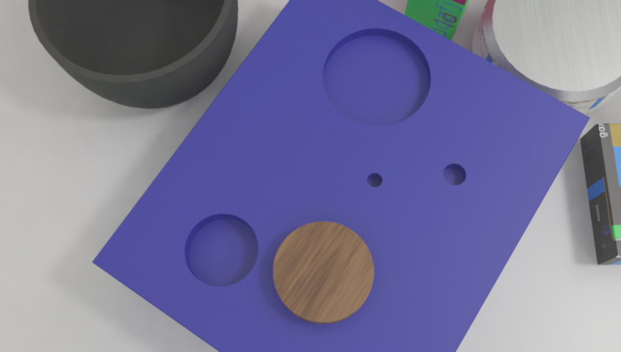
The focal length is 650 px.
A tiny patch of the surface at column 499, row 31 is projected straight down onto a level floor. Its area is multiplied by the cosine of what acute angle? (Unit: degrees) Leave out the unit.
0
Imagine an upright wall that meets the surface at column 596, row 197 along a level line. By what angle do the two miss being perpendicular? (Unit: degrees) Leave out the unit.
90
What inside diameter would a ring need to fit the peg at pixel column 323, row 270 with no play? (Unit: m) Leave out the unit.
0.044
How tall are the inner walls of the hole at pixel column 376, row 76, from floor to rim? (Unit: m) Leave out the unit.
0.007
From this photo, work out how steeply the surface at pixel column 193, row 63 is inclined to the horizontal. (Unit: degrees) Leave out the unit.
89
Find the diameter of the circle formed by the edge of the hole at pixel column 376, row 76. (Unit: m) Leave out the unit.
0.053
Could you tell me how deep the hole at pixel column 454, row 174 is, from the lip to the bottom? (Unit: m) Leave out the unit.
0.007
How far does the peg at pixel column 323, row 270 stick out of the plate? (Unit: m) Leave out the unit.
0.009
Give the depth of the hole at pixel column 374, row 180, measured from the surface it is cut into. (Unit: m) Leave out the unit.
0.006
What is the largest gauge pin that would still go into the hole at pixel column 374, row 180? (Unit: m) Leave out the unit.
0.007
